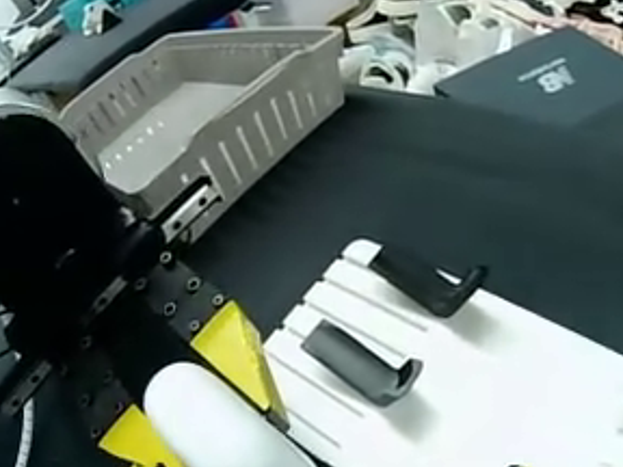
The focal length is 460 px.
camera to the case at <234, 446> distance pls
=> 10 centimetres
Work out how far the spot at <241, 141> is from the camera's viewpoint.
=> 37 centimetres
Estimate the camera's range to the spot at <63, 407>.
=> 30 centimetres
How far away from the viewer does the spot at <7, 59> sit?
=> 233 centimetres
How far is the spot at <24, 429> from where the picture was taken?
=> 28 centimetres
